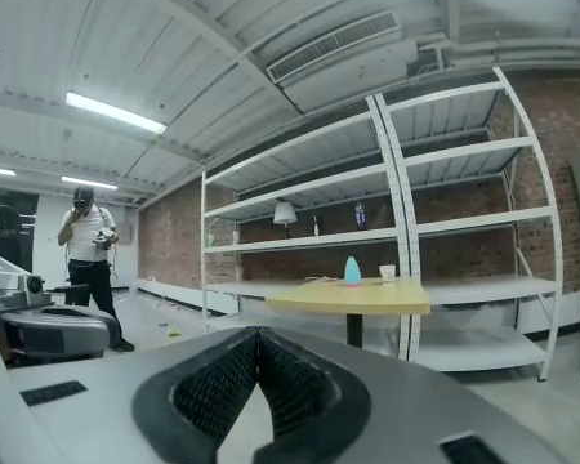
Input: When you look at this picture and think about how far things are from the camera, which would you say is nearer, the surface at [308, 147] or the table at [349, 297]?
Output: The table at [349, 297]
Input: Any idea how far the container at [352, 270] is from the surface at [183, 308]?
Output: 3.31 metres
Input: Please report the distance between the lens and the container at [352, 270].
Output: 0.93 metres
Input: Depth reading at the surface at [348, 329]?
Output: 0.88 metres
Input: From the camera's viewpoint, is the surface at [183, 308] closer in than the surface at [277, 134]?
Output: No
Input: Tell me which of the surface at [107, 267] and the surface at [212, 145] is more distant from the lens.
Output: The surface at [212, 145]
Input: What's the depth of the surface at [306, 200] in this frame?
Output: 1.90 metres
